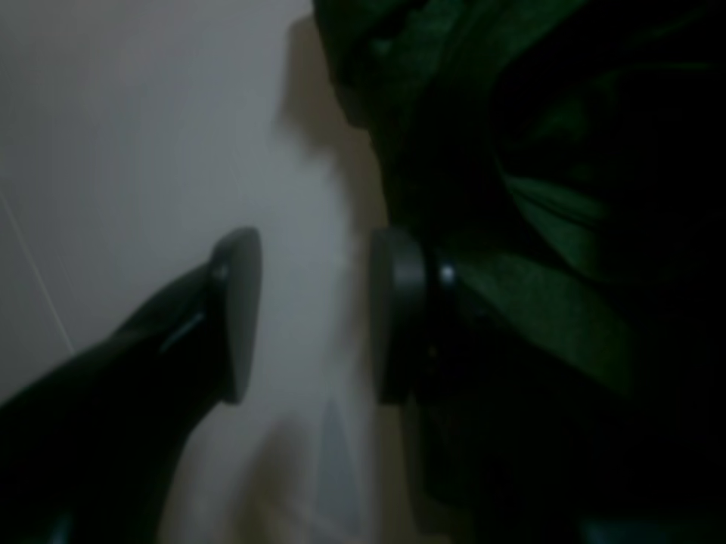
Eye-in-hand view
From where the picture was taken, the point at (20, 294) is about 21.7 cm away.
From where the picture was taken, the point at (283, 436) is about 17.9 cm away.
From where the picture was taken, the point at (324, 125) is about 17.9 cm away.
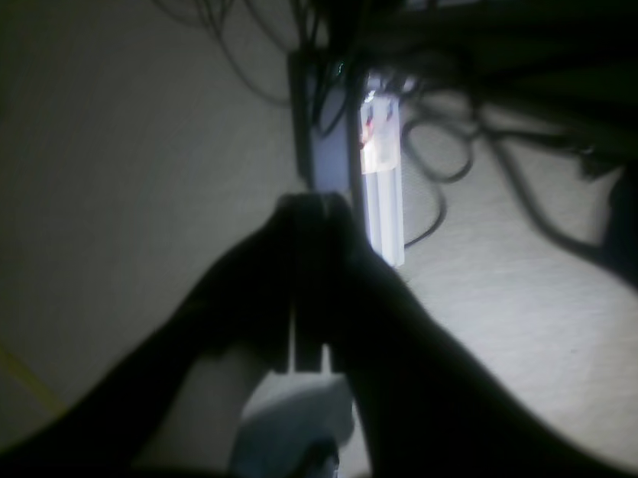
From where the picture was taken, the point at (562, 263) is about 87.8 cm away.
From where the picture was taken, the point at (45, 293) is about 79.8 cm away.
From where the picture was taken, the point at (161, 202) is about 74.5 cm away.
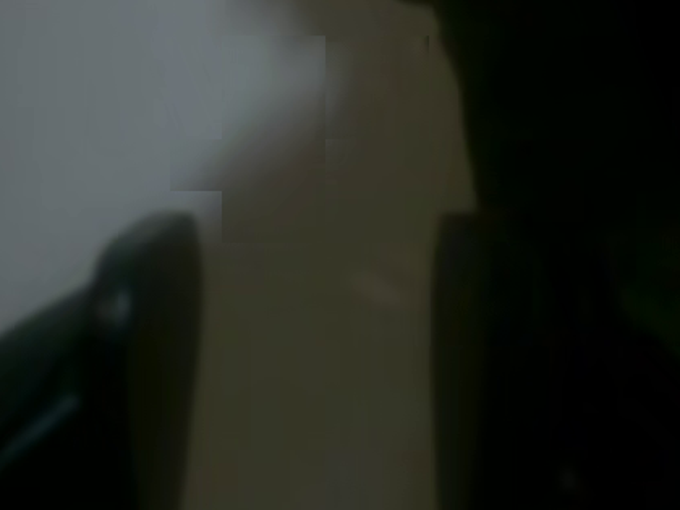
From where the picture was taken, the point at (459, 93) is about 17.3 cm away.
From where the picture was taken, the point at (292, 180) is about 18.3 cm away.
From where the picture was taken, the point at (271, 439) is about 17.9 cm away.
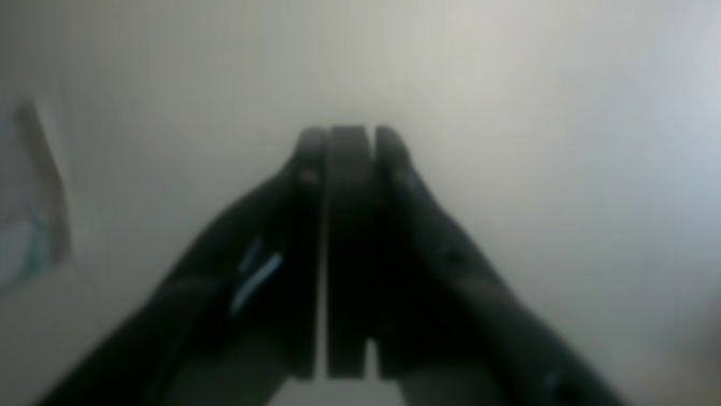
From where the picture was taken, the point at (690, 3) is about 32.0 cm away.
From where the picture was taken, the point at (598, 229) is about 26.3 cm away.
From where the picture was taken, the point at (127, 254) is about 29.2 cm away.
